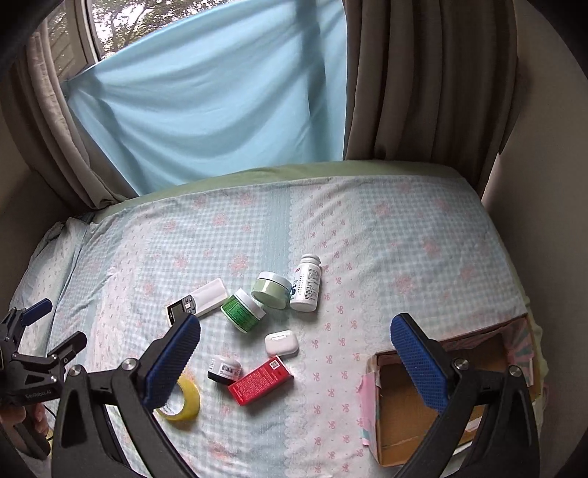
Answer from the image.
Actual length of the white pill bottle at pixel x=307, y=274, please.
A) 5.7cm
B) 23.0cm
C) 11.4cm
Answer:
C
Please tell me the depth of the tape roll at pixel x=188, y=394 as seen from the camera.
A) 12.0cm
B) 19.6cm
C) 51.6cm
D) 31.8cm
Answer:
D
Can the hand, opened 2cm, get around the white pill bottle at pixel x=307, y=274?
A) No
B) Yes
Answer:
A
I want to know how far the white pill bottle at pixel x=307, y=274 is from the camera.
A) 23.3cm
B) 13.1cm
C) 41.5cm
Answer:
C
